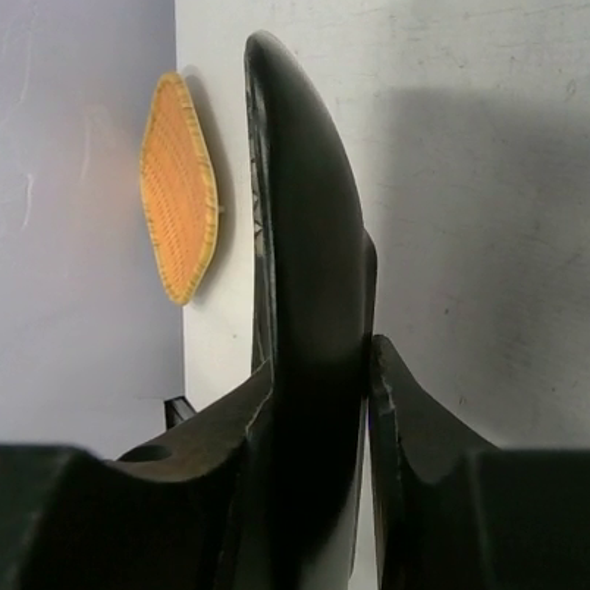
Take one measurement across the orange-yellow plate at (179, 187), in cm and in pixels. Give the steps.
Real size ≈ 20.2 cm
Edges: (155, 90), (200, 283)
Apparent size = √((200 - 155)² + (283 - 90)²) = 198 px
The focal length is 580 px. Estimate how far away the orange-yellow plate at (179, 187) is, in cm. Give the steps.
Depth = focal length × real size / apparent size = 580 × 20.2 / 198 = 59.2 cm
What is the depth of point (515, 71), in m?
0.238
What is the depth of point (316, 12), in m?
0.360
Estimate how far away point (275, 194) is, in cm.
10.5
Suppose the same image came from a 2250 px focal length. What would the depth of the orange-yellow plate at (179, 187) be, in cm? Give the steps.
Depth = focal length × real size / apparent size = 2250 × 20.2 / 198 = 229.5 cm
